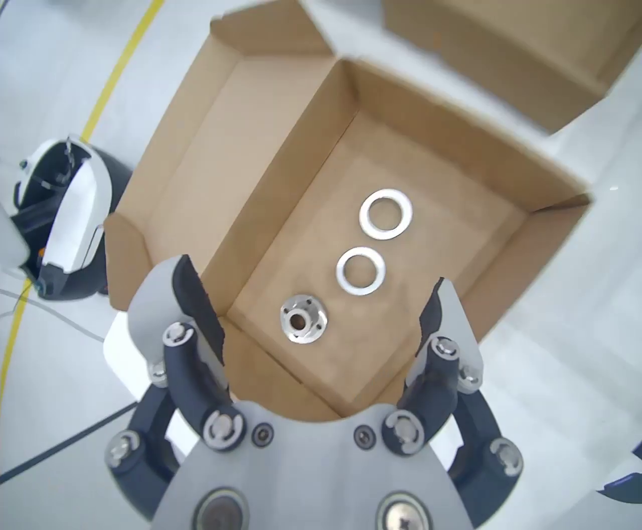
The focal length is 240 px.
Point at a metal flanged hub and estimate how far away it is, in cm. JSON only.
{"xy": [304, 315], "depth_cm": 25.8}
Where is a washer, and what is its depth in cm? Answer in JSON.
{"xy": [399, 197], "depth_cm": 23.8}
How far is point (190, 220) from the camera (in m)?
0.284
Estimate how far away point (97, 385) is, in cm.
148.7
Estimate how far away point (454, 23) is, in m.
0.184
